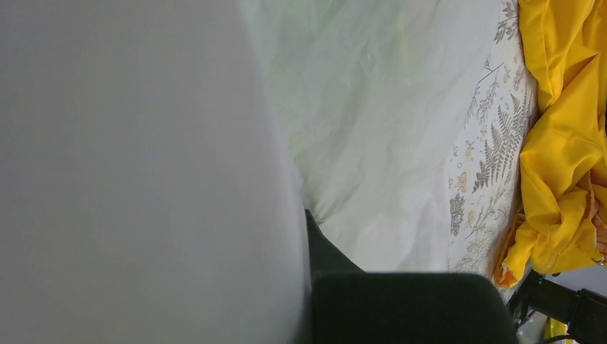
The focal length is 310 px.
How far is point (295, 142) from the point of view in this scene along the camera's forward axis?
14.2 centimetres

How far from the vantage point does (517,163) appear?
1.259ft

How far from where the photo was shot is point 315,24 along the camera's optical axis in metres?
0.14

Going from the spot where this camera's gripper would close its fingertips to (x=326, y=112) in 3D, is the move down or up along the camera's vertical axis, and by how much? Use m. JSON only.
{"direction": "up", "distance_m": 0.049}

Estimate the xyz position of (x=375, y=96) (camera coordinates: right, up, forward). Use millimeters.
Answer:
(39, 43, 170)

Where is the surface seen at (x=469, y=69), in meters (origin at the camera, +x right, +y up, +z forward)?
(0.124, 0.080, 0.230)

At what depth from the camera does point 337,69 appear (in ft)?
0.49

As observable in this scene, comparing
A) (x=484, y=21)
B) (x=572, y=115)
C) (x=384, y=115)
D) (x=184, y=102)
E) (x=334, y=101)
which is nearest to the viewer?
(x=184, y=102)

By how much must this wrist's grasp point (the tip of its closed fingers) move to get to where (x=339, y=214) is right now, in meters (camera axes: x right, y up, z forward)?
(0.021, -0.003, 0.022)

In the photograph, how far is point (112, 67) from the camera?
0.09 metres

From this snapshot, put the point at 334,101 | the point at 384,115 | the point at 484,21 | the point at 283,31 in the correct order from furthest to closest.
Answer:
the point at 484,21 → the point at 384,115 → the point at 334,101 → the point at 283,31

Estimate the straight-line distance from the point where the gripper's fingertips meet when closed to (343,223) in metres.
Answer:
0.04

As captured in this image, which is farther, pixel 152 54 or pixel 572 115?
pixel 572 115

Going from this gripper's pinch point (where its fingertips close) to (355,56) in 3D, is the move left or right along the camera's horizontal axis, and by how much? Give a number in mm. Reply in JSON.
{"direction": "right", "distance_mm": 27}

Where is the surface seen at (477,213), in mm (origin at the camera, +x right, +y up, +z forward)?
(186, -41, 329)

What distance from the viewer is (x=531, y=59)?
0.31 metres

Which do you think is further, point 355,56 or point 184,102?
point 355,56

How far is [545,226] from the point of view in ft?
1.28

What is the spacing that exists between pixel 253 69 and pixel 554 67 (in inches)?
13.37

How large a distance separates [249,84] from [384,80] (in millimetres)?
85

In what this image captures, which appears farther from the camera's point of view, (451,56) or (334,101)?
(451,56)

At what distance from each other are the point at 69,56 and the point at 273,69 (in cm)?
6.9

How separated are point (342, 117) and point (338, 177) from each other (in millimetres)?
31

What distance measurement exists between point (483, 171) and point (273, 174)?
0.27 metres

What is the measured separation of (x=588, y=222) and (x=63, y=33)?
0.53 meters

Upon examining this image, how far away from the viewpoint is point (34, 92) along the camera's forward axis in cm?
8.0

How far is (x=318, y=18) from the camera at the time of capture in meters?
0.14
